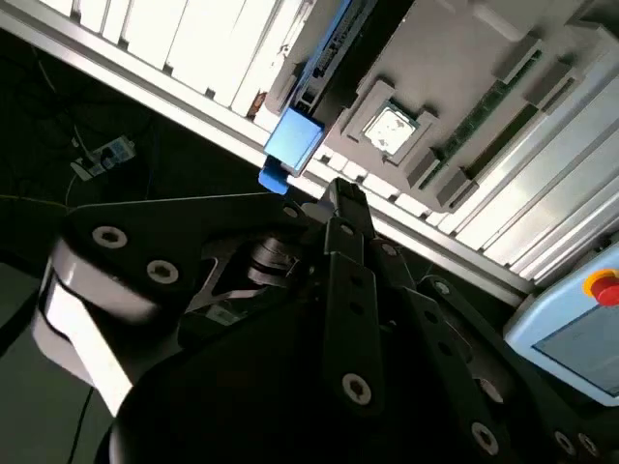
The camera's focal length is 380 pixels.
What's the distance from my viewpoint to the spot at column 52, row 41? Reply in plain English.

The spot at column 52, row 41 sits 12.4 in from the camera.

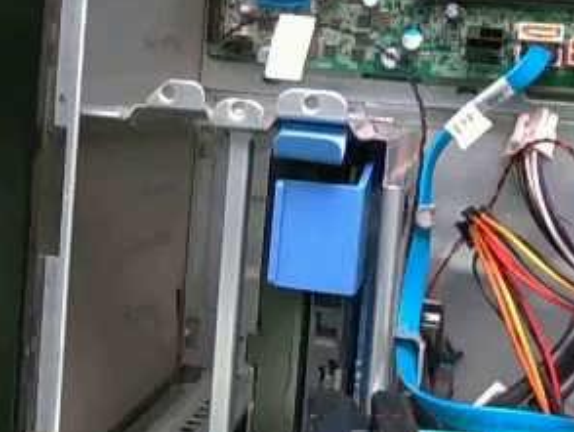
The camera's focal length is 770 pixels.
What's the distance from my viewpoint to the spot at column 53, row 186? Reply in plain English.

The spot at column 53, row 186 sits 7.7 in from the camera.

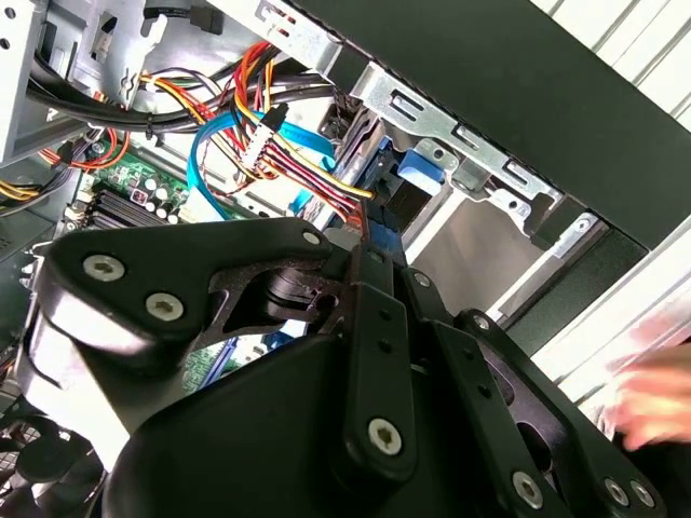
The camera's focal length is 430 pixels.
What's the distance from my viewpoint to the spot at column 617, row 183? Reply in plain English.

The spot at column 617, row 183 sits 5.7 in from the camera.

